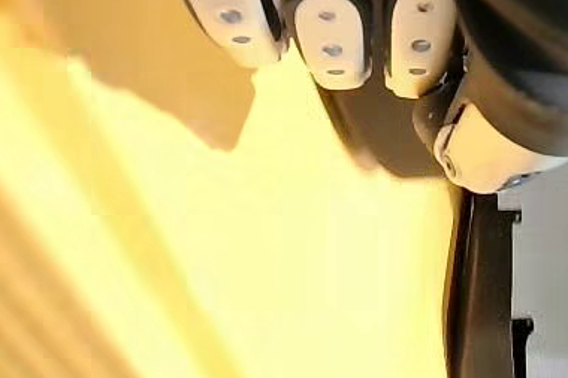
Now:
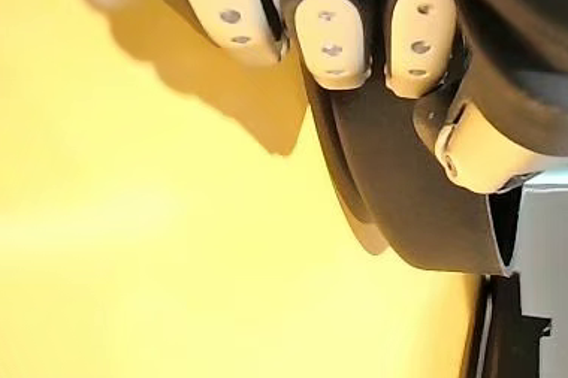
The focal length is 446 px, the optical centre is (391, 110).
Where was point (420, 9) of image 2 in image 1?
moved
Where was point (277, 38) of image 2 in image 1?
on the gripper
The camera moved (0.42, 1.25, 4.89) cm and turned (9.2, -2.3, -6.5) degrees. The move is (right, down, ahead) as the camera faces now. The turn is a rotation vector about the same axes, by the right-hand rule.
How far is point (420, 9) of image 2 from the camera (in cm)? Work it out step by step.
Same point in image 1: it moved, so can't triangulate
Estimated depth ≈ 10.8 cm
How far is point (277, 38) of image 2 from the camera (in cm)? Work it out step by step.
Same point in image 1: it moves with the camera, so can't triangulate
Estimated depth ≈ 12.7 cm
